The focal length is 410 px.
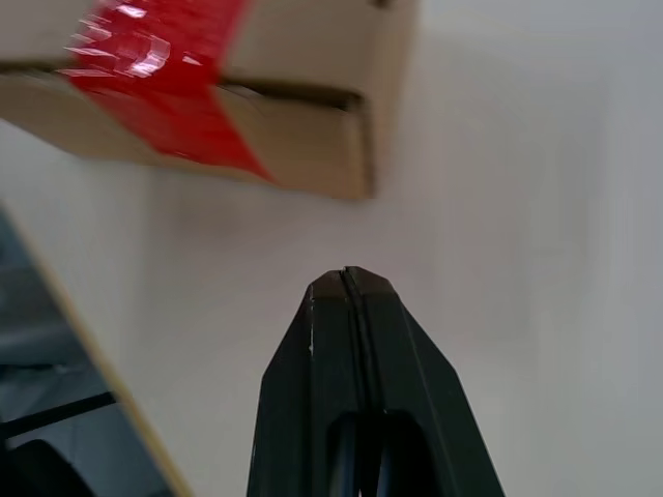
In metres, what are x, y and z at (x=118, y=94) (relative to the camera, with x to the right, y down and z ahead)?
(-0.065, -0.048, 0.128)

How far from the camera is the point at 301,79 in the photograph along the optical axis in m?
0.110

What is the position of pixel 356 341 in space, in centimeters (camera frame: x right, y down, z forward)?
(0.5, 1.5, 6.6)

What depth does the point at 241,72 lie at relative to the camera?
0.371ft

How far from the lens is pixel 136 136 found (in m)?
0.158

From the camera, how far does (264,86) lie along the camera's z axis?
111 millimetres

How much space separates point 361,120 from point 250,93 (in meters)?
0.032

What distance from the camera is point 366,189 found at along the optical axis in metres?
0.157

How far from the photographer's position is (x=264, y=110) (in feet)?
0.384

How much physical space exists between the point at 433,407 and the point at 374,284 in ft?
0.084

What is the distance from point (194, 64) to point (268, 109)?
0.025 meters

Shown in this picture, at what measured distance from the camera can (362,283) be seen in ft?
0.256

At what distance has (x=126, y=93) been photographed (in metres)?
0.126
